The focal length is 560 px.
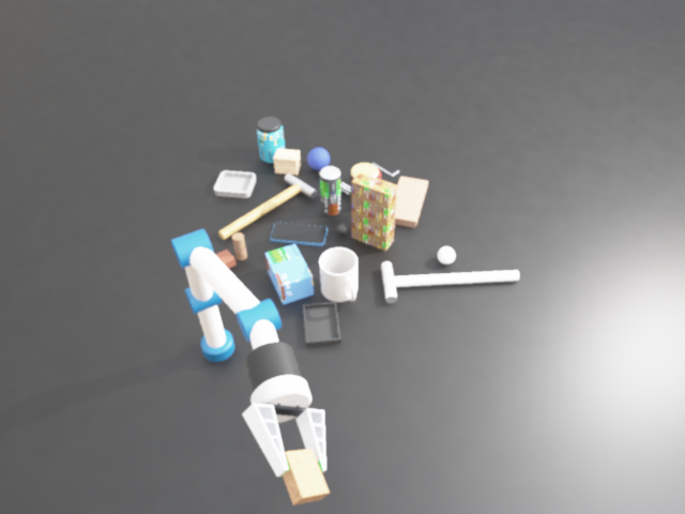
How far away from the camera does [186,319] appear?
1303mm

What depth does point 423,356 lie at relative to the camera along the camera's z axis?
122.7 cm

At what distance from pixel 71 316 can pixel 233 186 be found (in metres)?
0.57

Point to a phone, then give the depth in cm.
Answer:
(299, 233), 148.8 cm

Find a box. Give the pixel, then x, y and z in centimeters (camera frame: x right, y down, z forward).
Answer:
(409,200), at (18.4, -15.5, 155.4)

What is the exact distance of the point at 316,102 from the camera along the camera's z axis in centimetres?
196.3

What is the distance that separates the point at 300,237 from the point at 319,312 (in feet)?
0.83

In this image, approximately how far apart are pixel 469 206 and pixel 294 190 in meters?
0.49

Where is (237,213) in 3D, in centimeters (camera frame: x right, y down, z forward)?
(-29.1, -12.0, 155.9)

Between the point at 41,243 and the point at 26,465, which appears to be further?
the point at 41,243

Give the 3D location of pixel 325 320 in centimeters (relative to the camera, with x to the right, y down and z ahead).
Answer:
(-3.8, 14.6, 129.3)

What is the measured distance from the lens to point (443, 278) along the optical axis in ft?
4.43

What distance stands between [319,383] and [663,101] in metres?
1.60

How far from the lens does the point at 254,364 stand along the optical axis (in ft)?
2.69

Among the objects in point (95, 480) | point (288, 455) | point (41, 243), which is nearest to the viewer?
point (288, 455)

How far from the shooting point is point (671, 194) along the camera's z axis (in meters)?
1.60

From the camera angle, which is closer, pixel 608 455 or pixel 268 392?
pixel 268 392

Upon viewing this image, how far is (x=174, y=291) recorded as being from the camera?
136.3cm

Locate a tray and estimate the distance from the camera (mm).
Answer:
(321,323), 1287 mm

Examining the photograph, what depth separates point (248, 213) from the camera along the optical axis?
1.52 metres
